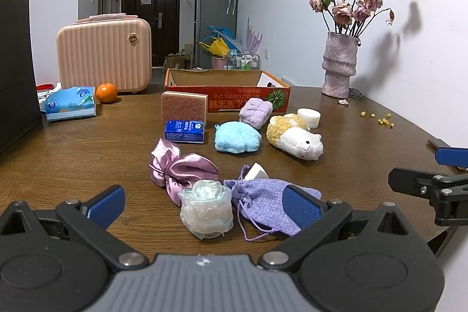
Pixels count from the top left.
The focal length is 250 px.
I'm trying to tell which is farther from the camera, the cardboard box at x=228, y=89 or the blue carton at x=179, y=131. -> the cardboard box
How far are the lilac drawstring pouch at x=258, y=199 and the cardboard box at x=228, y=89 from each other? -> about 0.359m
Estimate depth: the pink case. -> about 0.676m
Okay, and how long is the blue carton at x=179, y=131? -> about 0.073m
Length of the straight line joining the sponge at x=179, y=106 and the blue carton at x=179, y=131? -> about 0.082m
